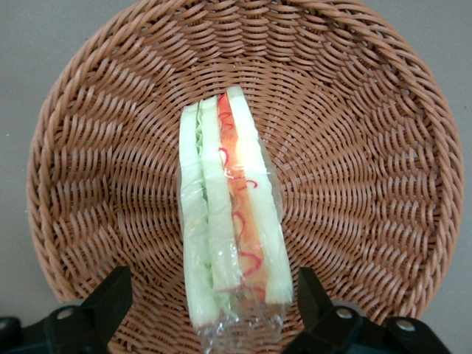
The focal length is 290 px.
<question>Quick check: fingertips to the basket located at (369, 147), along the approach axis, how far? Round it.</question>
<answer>8 cm</answer>
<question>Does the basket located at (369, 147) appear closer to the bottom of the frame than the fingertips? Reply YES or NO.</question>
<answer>NO</answer>
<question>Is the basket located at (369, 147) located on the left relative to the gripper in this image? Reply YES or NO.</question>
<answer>NO</answer>
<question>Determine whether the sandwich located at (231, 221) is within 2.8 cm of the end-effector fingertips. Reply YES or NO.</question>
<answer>NO</answer>
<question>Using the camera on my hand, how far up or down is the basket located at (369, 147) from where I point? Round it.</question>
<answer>7 cm up</answer>
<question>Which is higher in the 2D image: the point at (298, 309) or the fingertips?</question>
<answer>the fingertips</answer>
